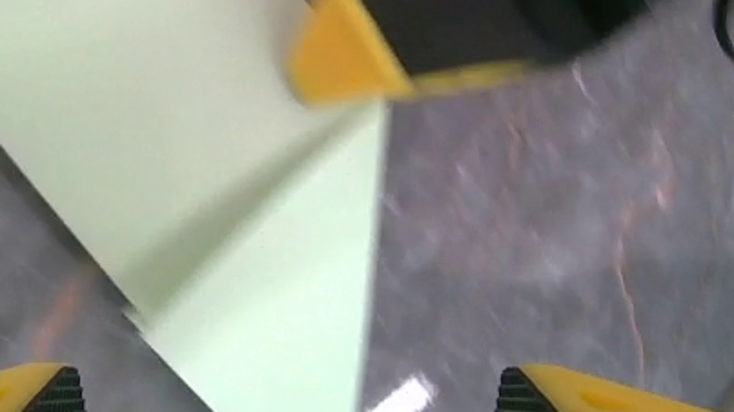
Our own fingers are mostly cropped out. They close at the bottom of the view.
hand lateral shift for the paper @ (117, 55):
5.3cm left
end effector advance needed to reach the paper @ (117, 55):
13.8cm
